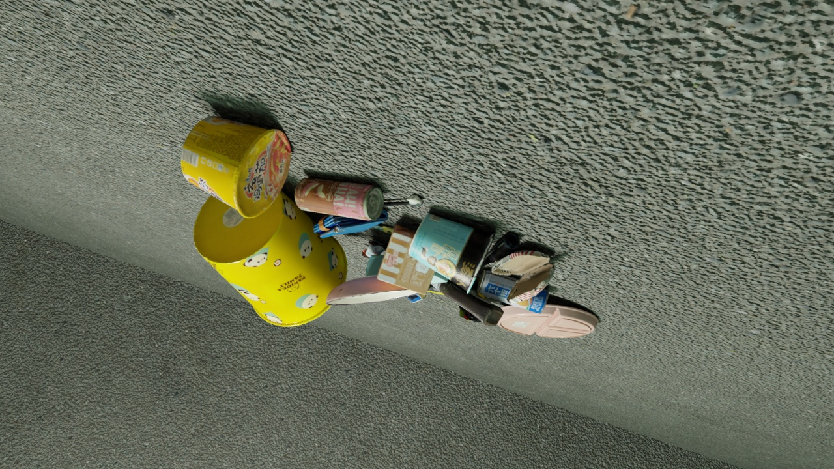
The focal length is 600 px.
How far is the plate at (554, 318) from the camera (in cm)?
132.7
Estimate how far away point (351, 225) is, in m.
1.069
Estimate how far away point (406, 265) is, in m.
1.052
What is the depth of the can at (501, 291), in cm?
119.7
